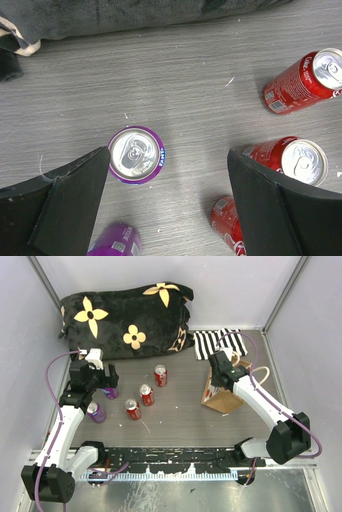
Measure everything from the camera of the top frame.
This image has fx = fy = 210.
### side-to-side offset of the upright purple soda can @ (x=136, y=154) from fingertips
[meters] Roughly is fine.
It's 0.03 meters left.

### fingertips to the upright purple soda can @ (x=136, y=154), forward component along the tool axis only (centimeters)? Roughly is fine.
That'd be 3 centimeters.

